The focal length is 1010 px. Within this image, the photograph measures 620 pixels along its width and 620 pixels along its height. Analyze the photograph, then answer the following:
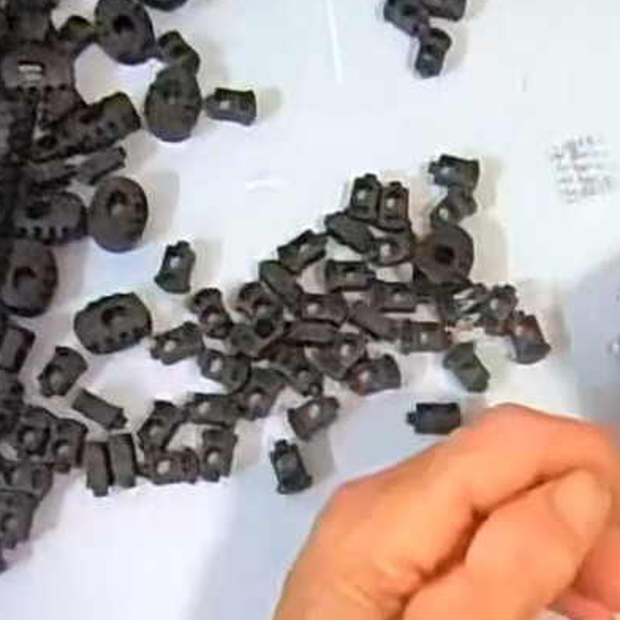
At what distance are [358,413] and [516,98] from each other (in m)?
0.114

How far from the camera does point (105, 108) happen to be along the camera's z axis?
32.5 centimetres

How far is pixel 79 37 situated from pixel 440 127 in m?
0.118

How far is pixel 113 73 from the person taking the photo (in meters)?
0.332

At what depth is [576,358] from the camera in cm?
29.3

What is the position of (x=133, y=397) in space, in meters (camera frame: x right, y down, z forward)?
(-0.051, 0.026, 0.297)

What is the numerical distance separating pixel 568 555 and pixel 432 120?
15.7cm

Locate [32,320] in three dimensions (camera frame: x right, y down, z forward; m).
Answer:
(-0.082, 0.004, 0.306)

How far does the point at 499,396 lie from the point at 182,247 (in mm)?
106

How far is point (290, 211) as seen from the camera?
31.7cm

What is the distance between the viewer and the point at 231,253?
312 millimetres

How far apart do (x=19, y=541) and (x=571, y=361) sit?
0.549 ft

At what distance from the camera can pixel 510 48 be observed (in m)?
0.328

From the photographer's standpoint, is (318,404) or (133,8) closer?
(318,404)

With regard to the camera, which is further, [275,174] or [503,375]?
[275,174]

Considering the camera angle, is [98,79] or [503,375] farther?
[98,79]

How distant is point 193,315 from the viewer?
11.99 inches

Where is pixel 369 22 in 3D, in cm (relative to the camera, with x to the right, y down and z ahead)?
(2.0, -9.3, 33.7)

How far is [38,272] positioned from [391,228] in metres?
0.106

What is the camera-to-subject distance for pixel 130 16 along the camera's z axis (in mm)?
337

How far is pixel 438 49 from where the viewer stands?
1.066ft
